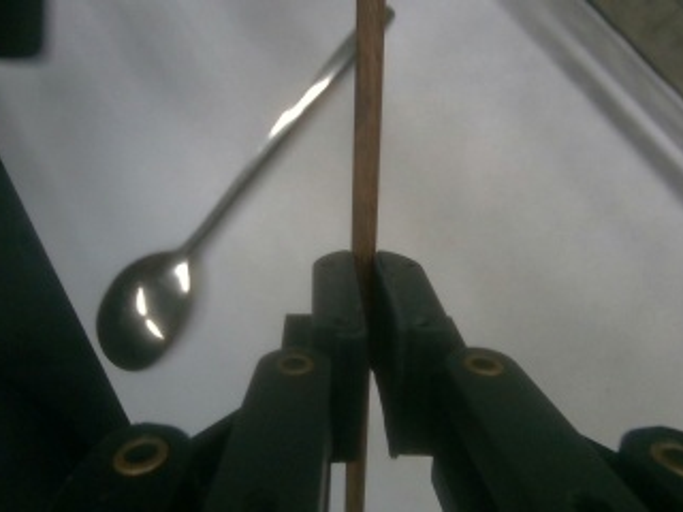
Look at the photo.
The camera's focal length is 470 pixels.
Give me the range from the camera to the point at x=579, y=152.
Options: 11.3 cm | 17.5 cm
17.5 cm
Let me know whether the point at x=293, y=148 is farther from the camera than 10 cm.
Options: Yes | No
Yes
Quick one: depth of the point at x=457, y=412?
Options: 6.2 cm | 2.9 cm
6.2 cm
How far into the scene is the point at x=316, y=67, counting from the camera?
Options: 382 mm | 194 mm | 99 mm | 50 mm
194 mm
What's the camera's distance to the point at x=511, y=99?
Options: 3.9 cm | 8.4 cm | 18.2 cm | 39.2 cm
18.2 cm
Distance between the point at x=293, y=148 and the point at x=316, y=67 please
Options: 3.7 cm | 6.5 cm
3.7 cm
